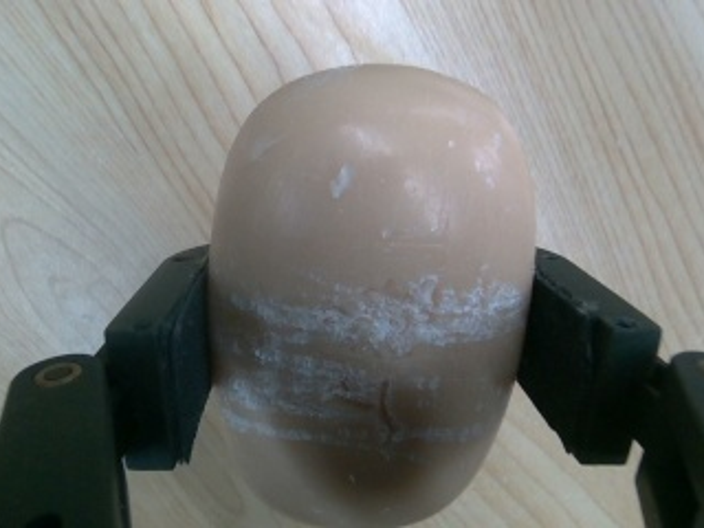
<question>For this image, determine the depth of the point at (196, 298). Answer in millimeters.</question>
<answer>78</answer>
<question>For this image, determine the depth of the point at (100, 377). Answer in millimeters.</question>
<answer>64</answer>
<question>For this image, determine the depth of the point at (617, 34). Answer in millimeters.</question>
<answer>141</answer>
